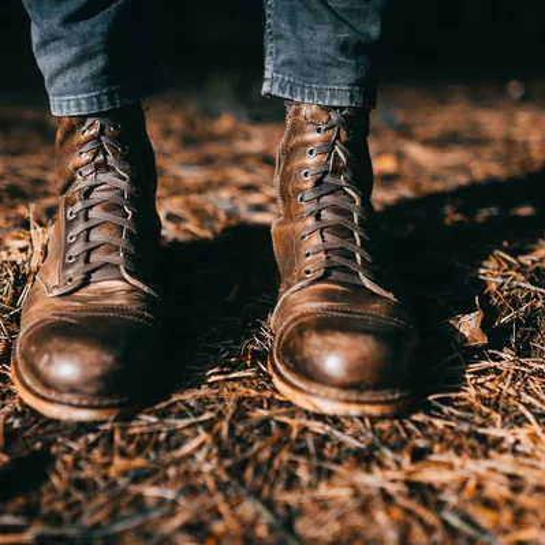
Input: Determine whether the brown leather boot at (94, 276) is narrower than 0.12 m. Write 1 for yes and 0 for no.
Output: 1
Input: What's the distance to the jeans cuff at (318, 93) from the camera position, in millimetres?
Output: 698 mm.
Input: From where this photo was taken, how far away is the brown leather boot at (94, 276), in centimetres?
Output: The depth is 68.4 cm.
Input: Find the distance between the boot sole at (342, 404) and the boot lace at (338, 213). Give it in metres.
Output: Best guess: 0.181 m.
